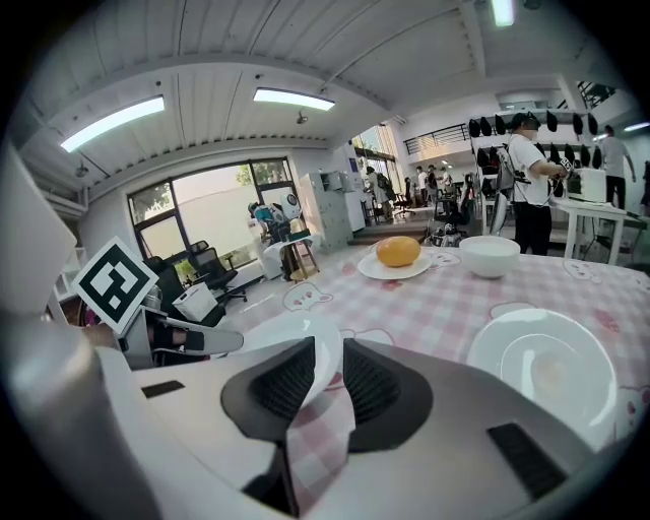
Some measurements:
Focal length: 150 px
Estimate the distance from the camera to the point at (437, 231). Measure in cm. No need to be exact. Don't use digits. two hundred eight centimetres
Estimate the distance from the camera to the point at (322, 234). Measure in cm. No need to be exact. Don't use digits. three hundred forty-five centimetres
Estimate the distance from the camera to the point at (248, 301). Measure in cm. No need to be exact. Don't use digits. two hundred nineteen centimetres
Estimate the distance from the camera to the point at (320, 172). Measure in cm. No need to be exact. Don't use digits. three hundred twenty-five centimetres
Estimate the distance from the camera to the point at (355, 130). Measure in cm. No need to be exact. Don't use digits. two hundred ninety-six centimetres
